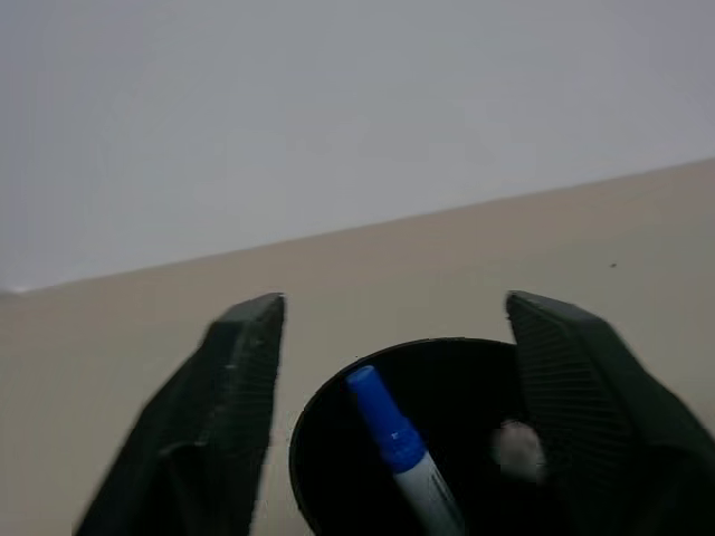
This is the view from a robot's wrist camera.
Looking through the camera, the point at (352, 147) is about 54.6 centimeters away.
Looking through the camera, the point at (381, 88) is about 51.9 centimeters away.
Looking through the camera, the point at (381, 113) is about 53.1 centimeters away.
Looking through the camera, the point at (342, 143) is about 54.2 centimeters away.
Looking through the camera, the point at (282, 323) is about 10.2 centimeters away.
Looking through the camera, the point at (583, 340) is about 7.2 centimeters away.
